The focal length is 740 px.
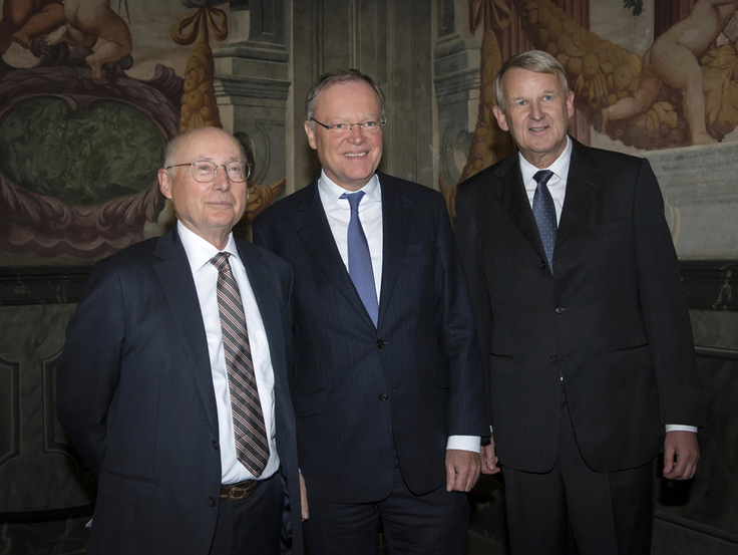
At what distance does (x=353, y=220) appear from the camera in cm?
258

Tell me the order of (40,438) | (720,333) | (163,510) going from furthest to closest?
(40,438) > (720,333) > (163,510)

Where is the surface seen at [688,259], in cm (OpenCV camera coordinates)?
(163, -9, 377)

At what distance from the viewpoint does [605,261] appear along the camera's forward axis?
254 centimetres

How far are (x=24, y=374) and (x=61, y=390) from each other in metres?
2.64

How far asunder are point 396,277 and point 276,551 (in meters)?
0.96

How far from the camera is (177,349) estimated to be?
2109 mm

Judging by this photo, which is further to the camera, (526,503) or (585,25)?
(585,25)

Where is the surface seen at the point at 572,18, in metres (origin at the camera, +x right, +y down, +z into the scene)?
(1.17, -1.50, 4.27)

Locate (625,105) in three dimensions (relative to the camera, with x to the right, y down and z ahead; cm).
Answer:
(140, -94, 403)

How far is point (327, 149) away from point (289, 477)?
3.66ft

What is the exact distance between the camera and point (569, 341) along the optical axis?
254 cm

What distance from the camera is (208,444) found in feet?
6.84

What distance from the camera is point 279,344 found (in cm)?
234

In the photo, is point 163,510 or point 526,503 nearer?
point 163,510

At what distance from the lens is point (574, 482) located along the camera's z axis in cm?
254

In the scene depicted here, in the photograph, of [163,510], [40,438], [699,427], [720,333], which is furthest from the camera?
[40,438]

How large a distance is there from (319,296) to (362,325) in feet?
0.59

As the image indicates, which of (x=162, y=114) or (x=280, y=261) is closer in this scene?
(x=280, y=261)

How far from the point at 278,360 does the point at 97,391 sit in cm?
54

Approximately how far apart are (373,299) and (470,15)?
325cm

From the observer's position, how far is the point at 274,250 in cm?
269

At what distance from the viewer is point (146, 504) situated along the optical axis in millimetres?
2047
